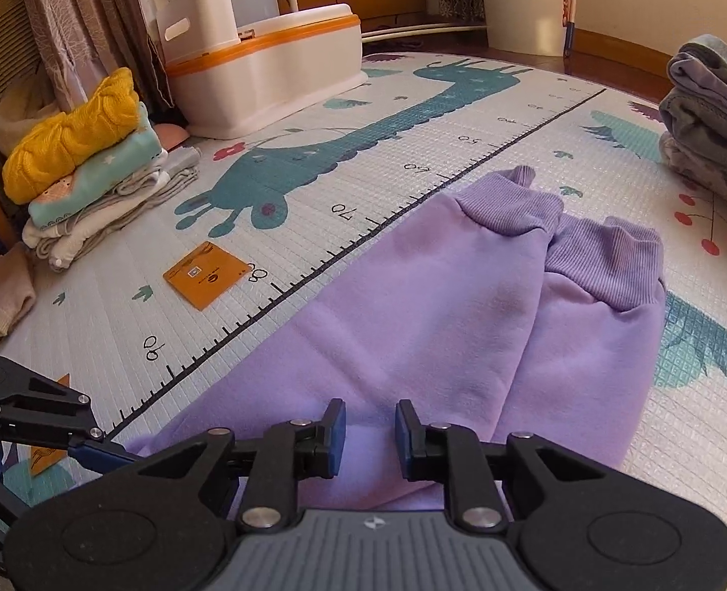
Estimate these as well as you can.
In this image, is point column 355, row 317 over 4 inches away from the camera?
Yes
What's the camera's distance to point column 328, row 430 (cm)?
9.7 centimeters
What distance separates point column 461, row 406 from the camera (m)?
0.128 meters
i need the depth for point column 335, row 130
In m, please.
0.512 meters
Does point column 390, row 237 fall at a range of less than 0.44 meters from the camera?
Yes
